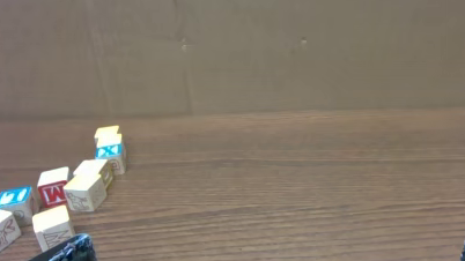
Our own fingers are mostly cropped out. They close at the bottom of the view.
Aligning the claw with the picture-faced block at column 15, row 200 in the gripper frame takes 27.3 cm left and 16.8 cm down.
